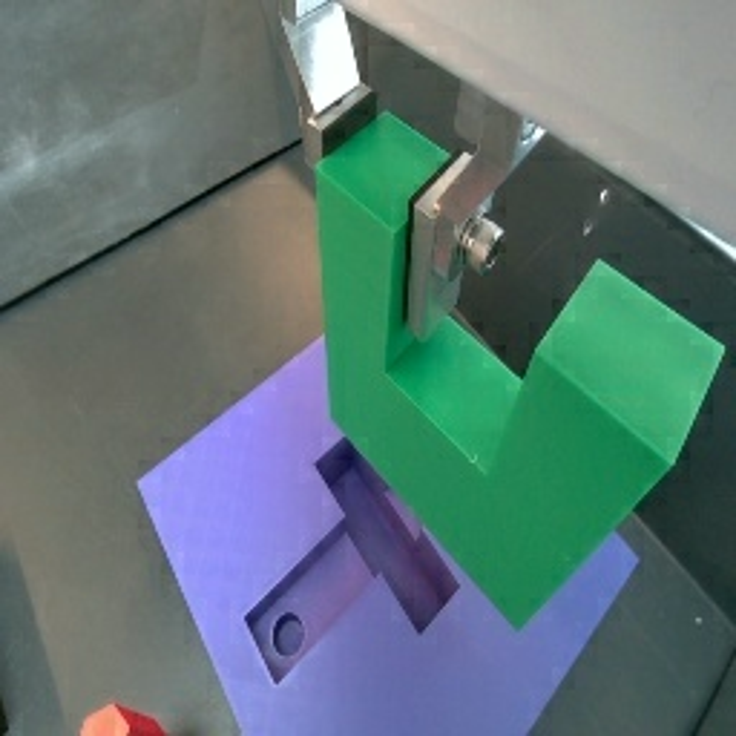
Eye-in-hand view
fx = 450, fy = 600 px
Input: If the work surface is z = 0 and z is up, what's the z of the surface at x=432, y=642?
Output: 5.3cm
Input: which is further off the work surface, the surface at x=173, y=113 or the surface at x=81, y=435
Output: The surface at x=173, y=113
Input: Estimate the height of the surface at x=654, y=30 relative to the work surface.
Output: 30.2cm
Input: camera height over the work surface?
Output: 32.9cm
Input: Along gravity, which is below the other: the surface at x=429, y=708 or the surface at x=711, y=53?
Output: The surface at x=429, y=708
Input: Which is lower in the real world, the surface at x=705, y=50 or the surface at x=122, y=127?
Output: The surface at x=122, y=127
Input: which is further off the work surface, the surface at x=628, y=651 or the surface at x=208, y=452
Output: The surface at x=208, y=452
